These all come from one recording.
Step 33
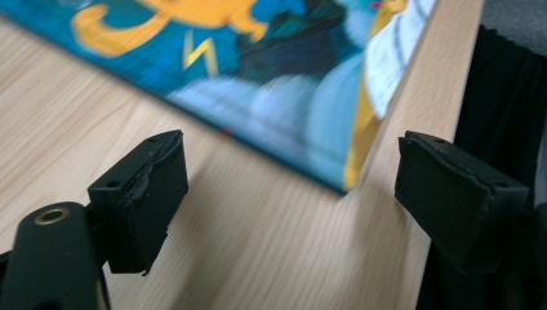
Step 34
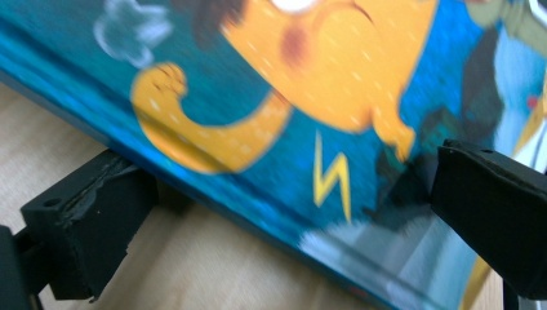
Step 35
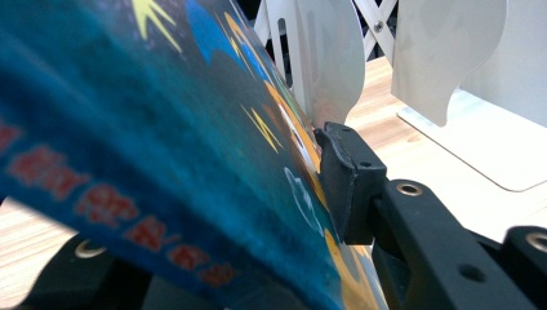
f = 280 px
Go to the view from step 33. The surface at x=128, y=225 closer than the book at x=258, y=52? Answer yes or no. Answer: yes
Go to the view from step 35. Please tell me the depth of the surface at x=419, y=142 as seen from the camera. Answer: 26.5 centimeters
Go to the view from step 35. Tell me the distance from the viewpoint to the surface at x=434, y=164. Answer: 24.1 centimeters
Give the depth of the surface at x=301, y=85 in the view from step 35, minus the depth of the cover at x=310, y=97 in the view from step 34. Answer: 18.3 centimeters
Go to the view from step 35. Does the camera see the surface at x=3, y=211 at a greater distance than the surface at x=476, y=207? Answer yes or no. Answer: yes
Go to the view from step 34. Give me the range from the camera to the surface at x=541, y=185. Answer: 6.2 centimeters
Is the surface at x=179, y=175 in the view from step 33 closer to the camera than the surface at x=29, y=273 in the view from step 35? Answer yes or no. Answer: yes
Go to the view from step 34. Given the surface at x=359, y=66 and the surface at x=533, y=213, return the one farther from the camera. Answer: the surface at x=359, y=66
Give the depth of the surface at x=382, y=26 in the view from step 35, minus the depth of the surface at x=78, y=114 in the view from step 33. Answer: 14.8 centimeters
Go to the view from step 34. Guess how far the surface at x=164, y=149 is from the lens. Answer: 7.4 centimeters
